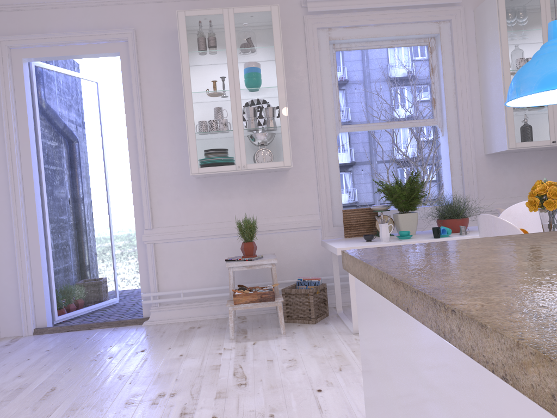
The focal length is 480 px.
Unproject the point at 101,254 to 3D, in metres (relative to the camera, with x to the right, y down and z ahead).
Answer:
(-1.85, 0.47, 5.03)

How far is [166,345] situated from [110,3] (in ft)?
9.56

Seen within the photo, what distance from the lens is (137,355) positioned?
332 cm

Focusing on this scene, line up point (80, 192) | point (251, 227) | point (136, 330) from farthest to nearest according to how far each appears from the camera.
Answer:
point (80, 192) > point (136, 330) > point (251, 227)

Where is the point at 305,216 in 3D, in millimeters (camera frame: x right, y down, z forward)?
(244, 70, 4293)

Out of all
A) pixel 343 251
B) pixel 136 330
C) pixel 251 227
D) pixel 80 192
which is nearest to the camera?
pixel 343 251

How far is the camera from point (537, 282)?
2.07 ft

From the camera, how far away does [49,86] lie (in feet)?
15.0

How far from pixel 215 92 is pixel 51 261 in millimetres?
2179

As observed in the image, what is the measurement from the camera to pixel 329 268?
4.32 metres

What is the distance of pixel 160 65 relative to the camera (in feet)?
13.8

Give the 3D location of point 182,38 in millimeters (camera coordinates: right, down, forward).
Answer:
(-760, -1346, 3820)

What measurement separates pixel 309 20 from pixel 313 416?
3349 millimetres

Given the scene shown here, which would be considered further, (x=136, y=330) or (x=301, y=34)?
(x=301, y=34)

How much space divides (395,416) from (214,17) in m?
3.62

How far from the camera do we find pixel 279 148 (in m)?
3.88

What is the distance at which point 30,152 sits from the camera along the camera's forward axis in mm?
4192

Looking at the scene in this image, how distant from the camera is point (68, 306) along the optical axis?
4.58 m

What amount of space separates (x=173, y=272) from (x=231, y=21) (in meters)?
2.16

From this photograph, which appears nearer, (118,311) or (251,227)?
(251,227)

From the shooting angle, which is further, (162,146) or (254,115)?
(162,146)

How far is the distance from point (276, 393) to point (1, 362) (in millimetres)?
2186

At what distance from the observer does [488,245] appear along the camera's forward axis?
1.04 meters
